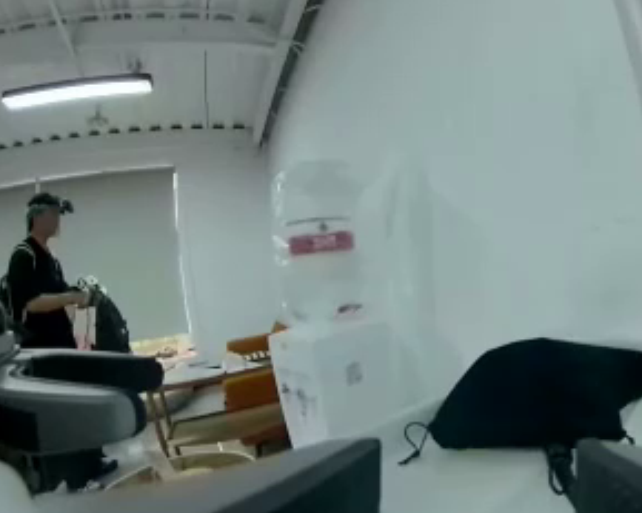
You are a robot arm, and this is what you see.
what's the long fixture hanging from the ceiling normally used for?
lighting up the room

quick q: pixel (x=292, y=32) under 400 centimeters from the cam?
Yes

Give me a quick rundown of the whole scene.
It's a white-walled room with an exposed ceiling, and a person in dark clothes and headgear stands on the left holding a backpack. A table and some orange-brown furniture sit in the middle, near a white box with a clear plastic-looking item above it. Grey and black gripper or robot parts show along the bottom and left edges.

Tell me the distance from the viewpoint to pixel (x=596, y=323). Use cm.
Maybe 43 centimeters.

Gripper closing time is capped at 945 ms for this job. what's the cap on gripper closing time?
The gripper closing time is capped at 945 ms.

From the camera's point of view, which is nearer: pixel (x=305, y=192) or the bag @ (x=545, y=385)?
The bag @ (x=545, y=385) is in front.

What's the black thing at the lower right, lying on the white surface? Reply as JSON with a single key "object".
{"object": "black drawstring bag"}

